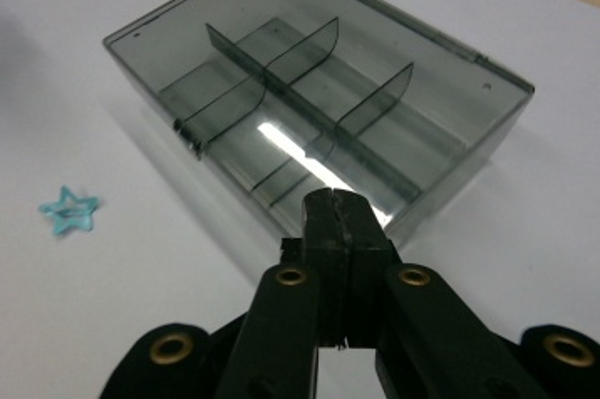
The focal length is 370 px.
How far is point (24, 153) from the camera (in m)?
0.230
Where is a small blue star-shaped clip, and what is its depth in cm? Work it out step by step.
Position in the image: (71, 210)
Endpoints: (43, 204), (91, 221)
Size in pixels = sqrt((91 - 43)^2 + (221 - 204)^2) = 51 px
Actual size: about 2.9 cm
Depth = focal length * actual size / size in pixels = 370 * 2.9 / 51 = 21.0 cm
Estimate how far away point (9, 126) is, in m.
0.243
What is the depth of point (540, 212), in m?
0.179
